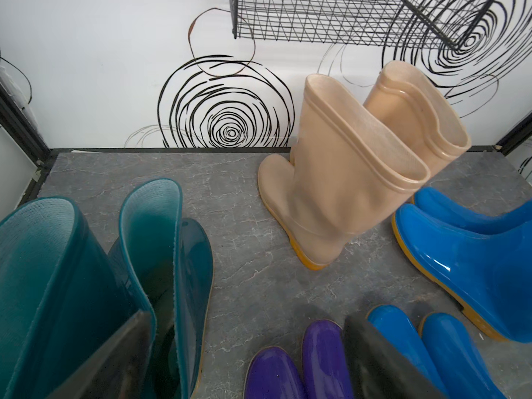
<question>Fingertips to the tan boot located at x=357, y=172, what's the distance (centimeters)?</question>
<answer>Roughly 20.9cm.</answer>
